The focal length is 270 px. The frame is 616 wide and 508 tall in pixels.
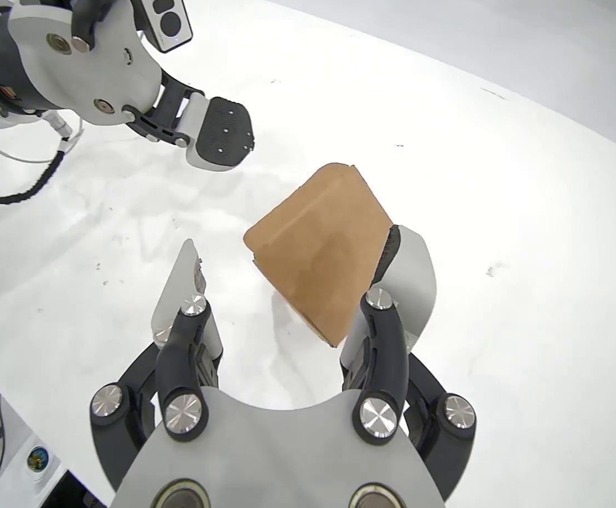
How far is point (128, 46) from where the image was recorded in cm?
13.3

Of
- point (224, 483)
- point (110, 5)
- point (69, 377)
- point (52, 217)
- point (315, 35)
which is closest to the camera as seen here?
point (224, 483)

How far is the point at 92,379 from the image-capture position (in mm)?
237

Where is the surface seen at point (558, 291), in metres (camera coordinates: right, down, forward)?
(0.239, 0.037, 0.254)

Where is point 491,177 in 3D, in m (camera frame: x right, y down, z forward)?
(0.198, -0.081, 0.285)

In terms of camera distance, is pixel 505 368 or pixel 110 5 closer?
pixel 110 5

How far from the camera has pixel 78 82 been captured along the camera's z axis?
5.11 inches

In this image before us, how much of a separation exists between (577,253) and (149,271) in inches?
17.08

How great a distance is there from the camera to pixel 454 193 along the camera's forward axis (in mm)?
281

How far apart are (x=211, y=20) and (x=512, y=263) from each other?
0.49m

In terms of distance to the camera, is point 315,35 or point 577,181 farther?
point 315,35

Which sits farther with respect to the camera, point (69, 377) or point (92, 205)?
point (92, 205)

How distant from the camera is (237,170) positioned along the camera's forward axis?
0.29 meters

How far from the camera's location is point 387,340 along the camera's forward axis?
7.7 centimetres

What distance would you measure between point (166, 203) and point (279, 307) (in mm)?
166

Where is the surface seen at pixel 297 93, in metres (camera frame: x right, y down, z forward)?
(-0.015, -0.195, 0.313)

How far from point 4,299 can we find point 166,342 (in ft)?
1.10

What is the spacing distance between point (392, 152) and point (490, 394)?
9.76 inches

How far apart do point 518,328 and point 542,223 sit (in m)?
0.11

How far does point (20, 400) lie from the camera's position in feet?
0.76

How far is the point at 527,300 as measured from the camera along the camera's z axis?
25.2cm

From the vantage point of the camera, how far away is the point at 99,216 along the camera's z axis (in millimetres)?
276

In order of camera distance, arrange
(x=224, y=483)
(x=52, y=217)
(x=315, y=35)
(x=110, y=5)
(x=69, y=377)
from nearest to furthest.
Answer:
(x=224, y=483) < (x=110, y=5) < (x=69, y=377) < (x=52, y=217) < (x=315, y=35)
